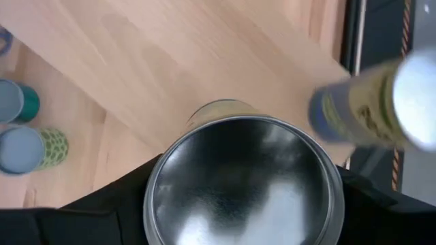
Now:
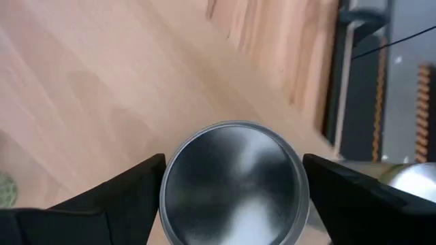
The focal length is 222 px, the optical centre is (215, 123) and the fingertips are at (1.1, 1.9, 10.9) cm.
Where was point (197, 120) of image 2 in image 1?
[221, 55]
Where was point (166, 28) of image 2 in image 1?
out of view
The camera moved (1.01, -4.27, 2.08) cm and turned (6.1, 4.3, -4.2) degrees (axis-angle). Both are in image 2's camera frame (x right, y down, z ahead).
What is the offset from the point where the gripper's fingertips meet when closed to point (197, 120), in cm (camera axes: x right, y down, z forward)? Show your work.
Same point in image 1: (221, 55)
Lens distortion: small
Without the rotation = (221, 55) rotated by (-6.1, -4.3, 4.2) degrees = (208, 80)
Parallax in y = 80 - 120 = -40 px
Pixels from centre = 80 - 123 = -43 px
Depth = (focal length * move down - pixels from centre * move ahead) / parallax = (222 * (-4.27) - (-43) * 2.08) / (-40) = (-947.94 - (-89.44)) / (-40) = -858.5 / (-40) = 21.5 cm
Right of the camera = (x - centre x) * depth / focal length = (197 - 215) * 21.5 / 222 = -1.7 cm
Down from the camera = (y - centre y) * depth / focal length = (120 - 123) * 21.5 / 222 = -0.3 cm
Offset = (right, down, depth) - fingertips = (-1.7, -0.3, 21.5) - (1.1, 1.9, 10.9) = (-2.8, -2.2, 10.6) cm
Between the fingers? no
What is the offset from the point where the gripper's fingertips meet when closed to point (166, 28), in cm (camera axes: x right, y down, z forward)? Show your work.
Same point in image 1: out of view, so can't triangulate
Estimated depth ~ 21.4 cm
Right of the camera ~ -4.8 cm
Down from the camera ~ -9.3 cm
Offset = (right, down, depth) - fingertips = (-4.8, -9.3, 21.4) - (1.1, 1.9, 10.9) = (-5.9, -11.2, 10.5) cm
Between the fingers? no
